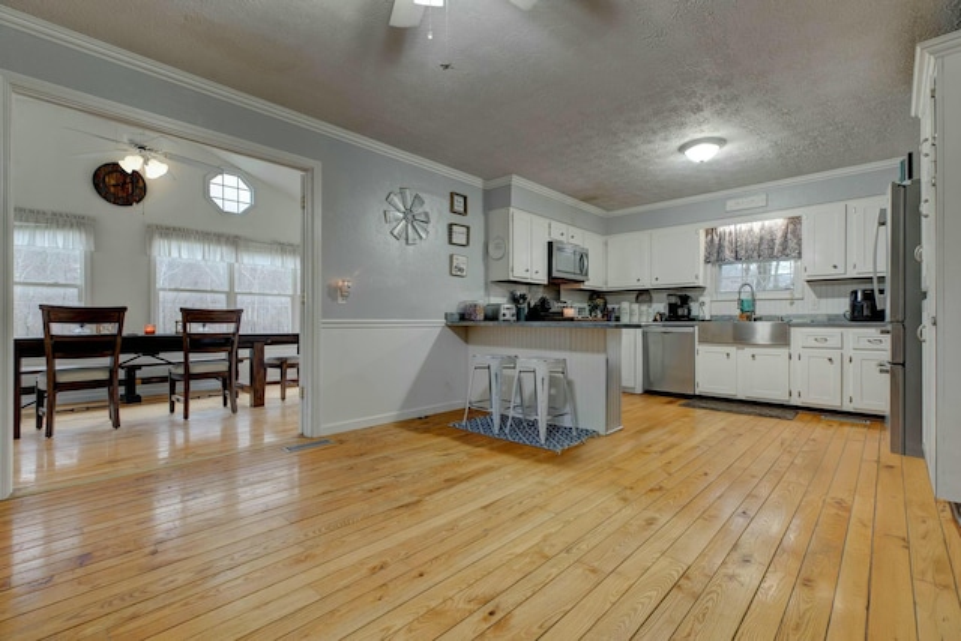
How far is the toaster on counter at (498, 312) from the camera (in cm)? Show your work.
Opposite edges: (483, 312), (516, 312)
Physical size ≈ 31.2 cm
Size in the image = 516 - 483 = 33 px
Focal length ≈ 450 px
Distance = focal length · physical size / size in the image = 450 · 31.2 / 33 = 425.5 cm
